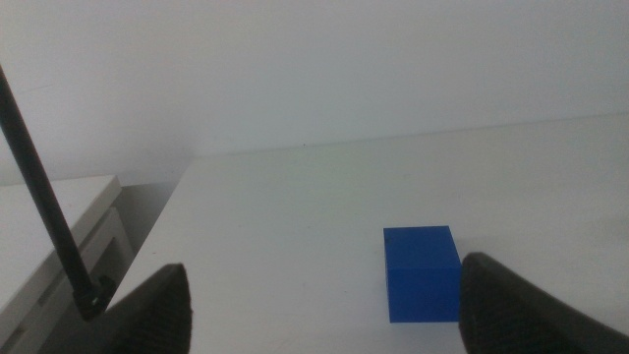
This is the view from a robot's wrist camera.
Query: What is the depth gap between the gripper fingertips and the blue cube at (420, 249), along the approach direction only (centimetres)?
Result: 17.9 centimetres
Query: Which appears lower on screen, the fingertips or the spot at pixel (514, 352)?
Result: the spot at pixel (514, 352)
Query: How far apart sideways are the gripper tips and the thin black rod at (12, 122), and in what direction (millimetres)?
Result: 260 millimetres to the left
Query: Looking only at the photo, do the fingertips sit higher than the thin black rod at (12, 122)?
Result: no
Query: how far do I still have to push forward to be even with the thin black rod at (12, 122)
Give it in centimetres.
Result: 27.3 centimetres
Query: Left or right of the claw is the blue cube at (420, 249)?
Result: right
